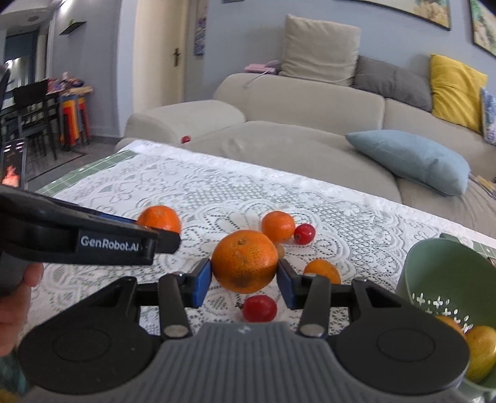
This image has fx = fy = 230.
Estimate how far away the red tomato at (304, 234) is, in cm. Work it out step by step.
Real size ≈ 3.0 cm
Endpoints: (304, 223), (304, 245)
Size in pixels = 245 - 223 = 22 px
Distance from the camera = focal length × real size / size in pixels = 230 × 3.0 / 22 = 31.4 cm
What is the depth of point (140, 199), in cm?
39.7
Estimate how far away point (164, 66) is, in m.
2.353
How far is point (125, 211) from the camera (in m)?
0.363
